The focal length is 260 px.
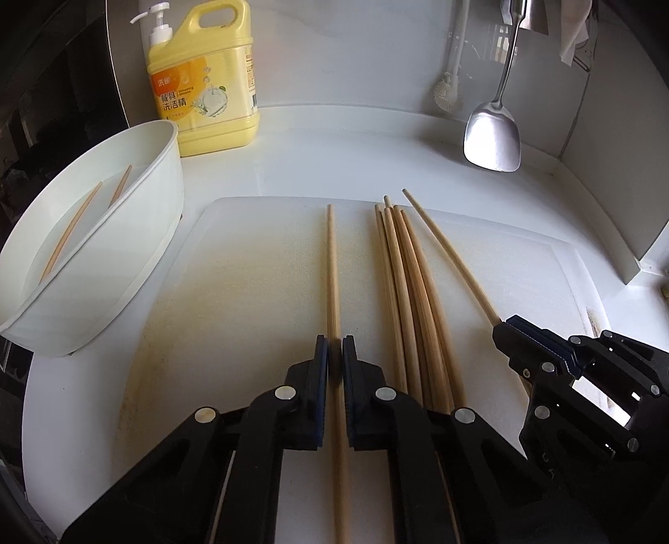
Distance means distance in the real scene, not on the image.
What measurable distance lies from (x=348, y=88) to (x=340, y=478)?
0.42 meters

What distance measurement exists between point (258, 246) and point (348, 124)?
27.0cm

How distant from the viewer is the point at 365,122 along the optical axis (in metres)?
0.33

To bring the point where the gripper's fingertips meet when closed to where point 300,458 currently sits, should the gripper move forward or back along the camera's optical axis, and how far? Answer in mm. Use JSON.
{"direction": "back", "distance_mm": 32}

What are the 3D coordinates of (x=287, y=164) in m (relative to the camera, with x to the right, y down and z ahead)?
(-0.054, -0.129, 0.265)

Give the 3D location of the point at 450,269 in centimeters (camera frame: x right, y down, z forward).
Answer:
(8.1, -0.7, 16.7)

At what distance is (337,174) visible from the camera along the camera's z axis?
25.2 cm

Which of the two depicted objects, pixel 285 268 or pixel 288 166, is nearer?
pixel 285 268

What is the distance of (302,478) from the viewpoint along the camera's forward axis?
0.09 metres

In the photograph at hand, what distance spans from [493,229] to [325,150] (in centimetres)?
21.4

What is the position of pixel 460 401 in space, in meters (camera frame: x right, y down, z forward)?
(0.065, 0.064, 0.111)

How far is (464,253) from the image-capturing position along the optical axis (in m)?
0.18

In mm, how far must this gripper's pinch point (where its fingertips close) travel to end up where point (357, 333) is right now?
16

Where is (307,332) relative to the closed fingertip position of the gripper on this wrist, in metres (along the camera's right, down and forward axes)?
(-0.014, -0.006, 0.008)

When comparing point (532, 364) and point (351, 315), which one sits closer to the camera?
point (532, 364)

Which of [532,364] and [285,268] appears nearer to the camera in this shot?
[532,364]

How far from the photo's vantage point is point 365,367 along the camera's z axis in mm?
96

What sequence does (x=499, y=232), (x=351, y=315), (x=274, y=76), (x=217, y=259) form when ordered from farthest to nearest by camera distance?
(x=274, y=76) > (x=499, y=232) > (x=217, y=259) > (x=351, y=315)

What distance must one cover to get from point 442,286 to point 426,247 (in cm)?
3.4

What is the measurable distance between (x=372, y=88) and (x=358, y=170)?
0.535 feet

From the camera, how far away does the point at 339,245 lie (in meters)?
0.18

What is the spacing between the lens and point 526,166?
336 mm

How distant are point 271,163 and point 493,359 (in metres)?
0.28

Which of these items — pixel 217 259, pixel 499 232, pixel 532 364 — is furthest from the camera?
pixel 499 232

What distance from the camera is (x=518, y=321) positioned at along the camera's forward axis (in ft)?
0.40

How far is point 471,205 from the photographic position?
23.4cm

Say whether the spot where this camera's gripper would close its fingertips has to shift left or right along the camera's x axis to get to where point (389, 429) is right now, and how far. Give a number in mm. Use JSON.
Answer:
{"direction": "right", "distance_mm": 17}
